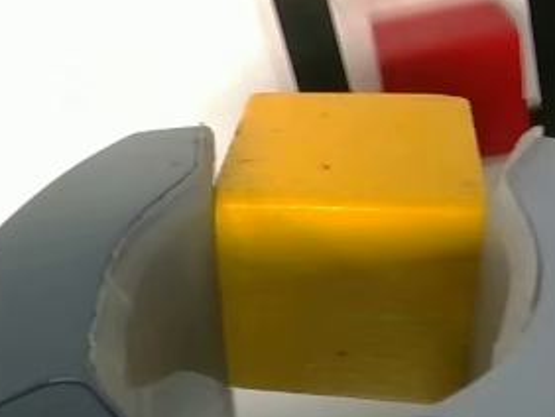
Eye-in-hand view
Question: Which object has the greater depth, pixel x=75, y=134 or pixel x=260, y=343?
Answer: Pixel x=75, y=134 is further away.

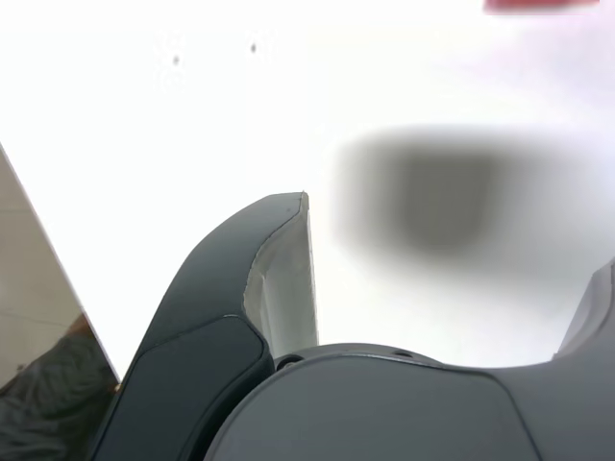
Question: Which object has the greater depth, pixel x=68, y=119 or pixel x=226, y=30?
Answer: Pixel x=68, y=119 is further away.

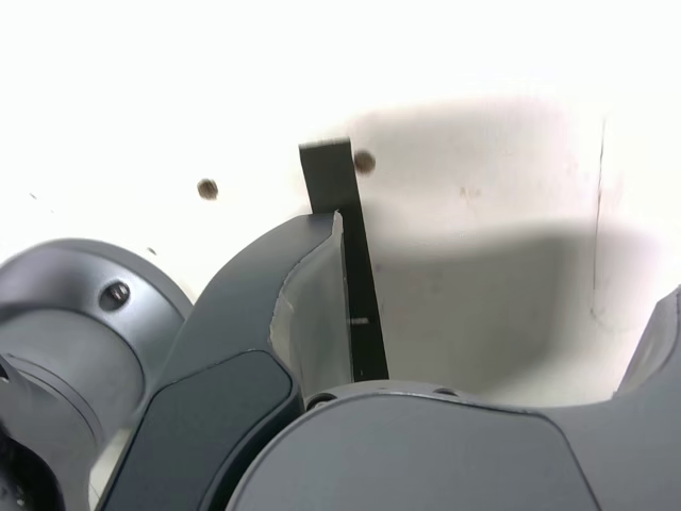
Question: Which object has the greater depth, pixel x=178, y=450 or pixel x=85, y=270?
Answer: Pixel x=85, y=270 is further away.

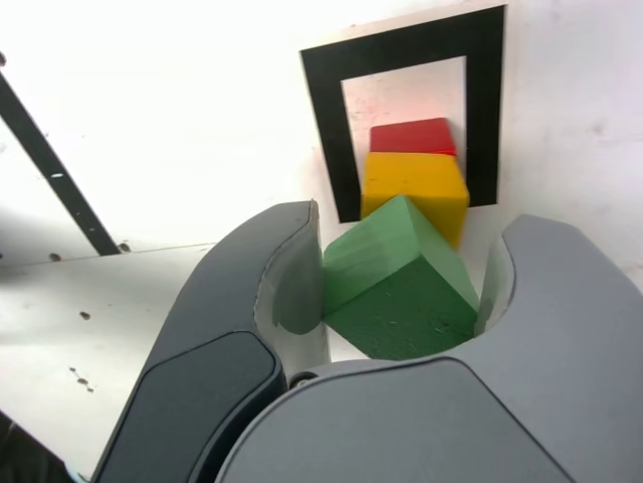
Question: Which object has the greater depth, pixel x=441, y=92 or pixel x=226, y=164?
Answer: Pixel x=226, y=164 is further away.

